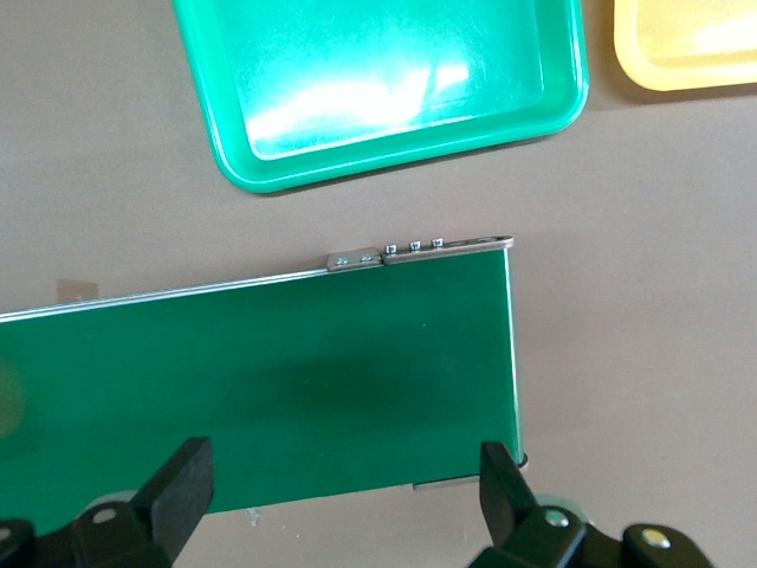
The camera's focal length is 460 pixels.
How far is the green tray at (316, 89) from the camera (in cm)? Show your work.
Actual size ≈ 25.4 cm
Edges: (199, 96), (586, 96)
Size in pixels = 586 - 199 = 387 px
Depth = focal length × actual size / size in pixels = 460 × 25.4 / 387 = 30.2 cm
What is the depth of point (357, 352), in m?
0.284
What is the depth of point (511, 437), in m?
0.305
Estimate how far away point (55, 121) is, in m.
0.311
